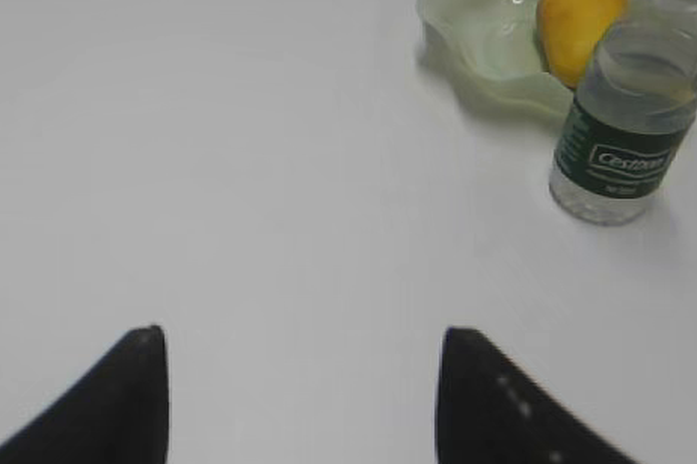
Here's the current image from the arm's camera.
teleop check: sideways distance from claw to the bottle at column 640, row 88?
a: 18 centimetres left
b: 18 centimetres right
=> b
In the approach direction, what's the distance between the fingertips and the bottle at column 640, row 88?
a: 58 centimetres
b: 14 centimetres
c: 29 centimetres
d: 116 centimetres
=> c
